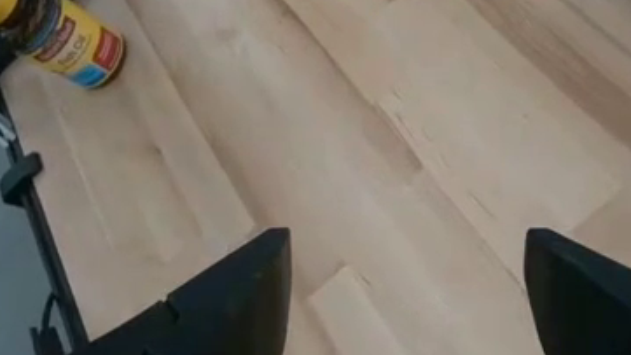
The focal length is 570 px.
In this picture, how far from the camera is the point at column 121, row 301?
About 20.9 in
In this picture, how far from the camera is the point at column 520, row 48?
About 16.2 in
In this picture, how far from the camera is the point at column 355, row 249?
About 17.1 in
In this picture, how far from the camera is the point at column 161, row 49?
About 23.7 in
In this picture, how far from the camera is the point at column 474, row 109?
About 16.4 in
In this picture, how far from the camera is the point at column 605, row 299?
About 3.0 in
